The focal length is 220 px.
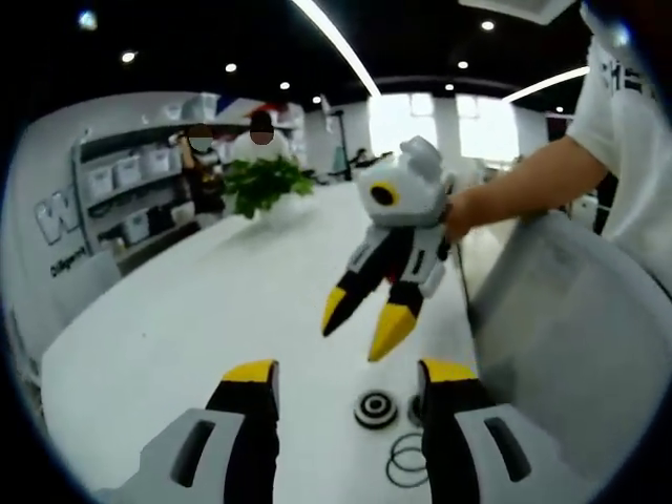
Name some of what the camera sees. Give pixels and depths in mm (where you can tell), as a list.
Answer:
- rubber rings (406, 459)
- metal wheels (375, 410): 178 mm

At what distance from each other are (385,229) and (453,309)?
0.638ft

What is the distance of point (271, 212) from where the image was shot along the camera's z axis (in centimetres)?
79.7

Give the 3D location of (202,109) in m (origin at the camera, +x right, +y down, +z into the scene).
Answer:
(-1.598, -1.664, 1.722)

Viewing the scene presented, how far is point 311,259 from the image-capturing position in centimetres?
54.7

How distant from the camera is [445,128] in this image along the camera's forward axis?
13.142 ft

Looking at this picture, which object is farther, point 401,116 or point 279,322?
point 401,116

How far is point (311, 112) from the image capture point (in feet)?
14.309

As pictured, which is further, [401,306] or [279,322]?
[279,322]

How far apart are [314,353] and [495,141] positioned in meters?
5.479

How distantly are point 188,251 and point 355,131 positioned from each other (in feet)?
16.022

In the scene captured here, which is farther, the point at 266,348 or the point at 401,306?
the point at 266,348

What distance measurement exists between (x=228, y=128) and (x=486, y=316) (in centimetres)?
332.0

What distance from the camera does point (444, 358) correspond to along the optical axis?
24.1 centimetres

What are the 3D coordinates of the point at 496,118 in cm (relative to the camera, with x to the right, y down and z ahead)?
(337.7, -309.3, 336.9)

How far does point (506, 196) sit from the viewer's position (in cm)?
23.0

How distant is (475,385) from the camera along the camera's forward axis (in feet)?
0.225

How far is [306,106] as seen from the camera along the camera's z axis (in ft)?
14.070
